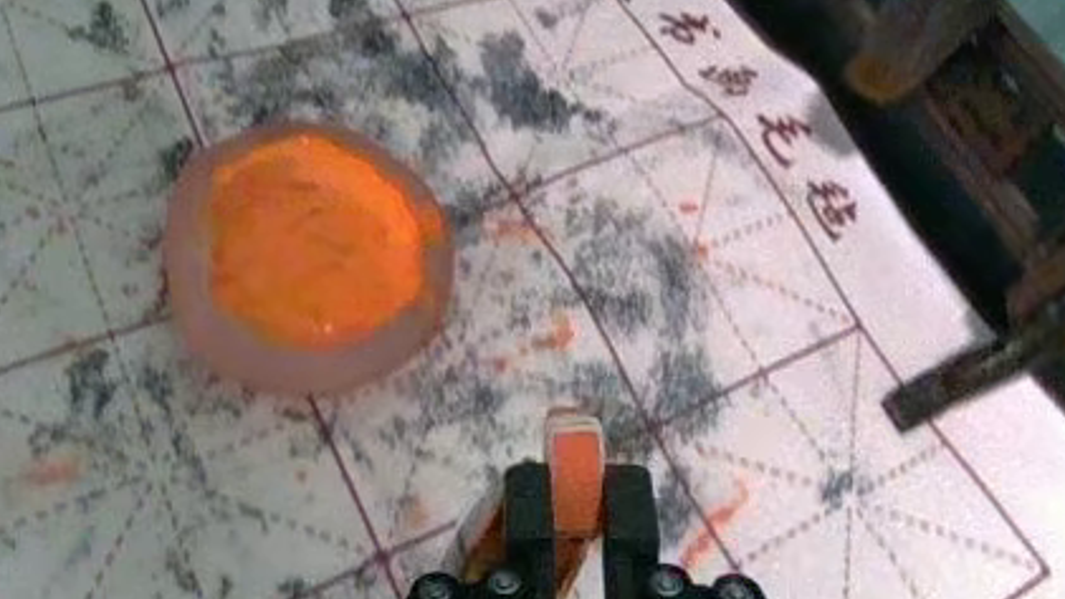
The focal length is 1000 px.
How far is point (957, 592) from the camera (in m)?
0.32
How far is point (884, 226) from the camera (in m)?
0.40
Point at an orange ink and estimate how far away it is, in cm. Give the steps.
Pixel: (320, 238)
Edge pixels: (213, 241), (428, 241)
Apparent span = 428 - 213 = 215 px
Real span ≈ 7.0 cm
Depth = focal length · real span / apparent span = 1000 · 7.0 / 215 = 32.6 cm
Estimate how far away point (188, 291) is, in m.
0.31
